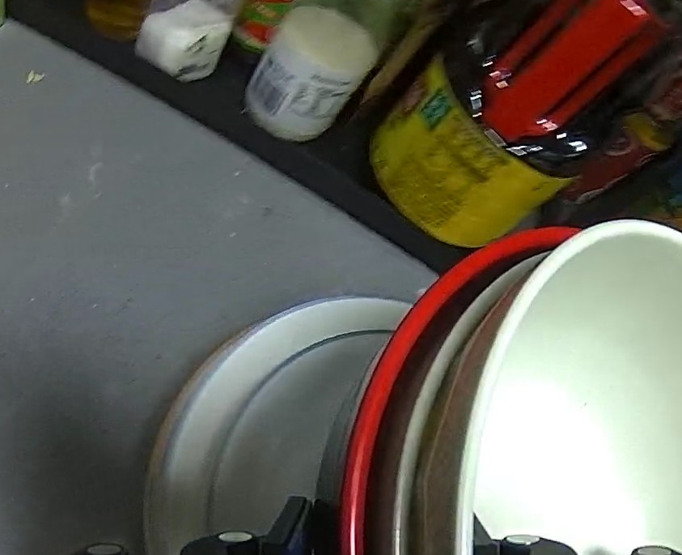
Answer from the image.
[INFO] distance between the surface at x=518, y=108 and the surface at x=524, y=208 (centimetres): 7
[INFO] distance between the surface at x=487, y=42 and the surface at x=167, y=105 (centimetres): 17
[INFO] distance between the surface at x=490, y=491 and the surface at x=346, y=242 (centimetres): 19
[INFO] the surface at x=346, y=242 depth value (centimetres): 33
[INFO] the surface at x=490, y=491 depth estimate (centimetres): 17
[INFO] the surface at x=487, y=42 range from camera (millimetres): 261
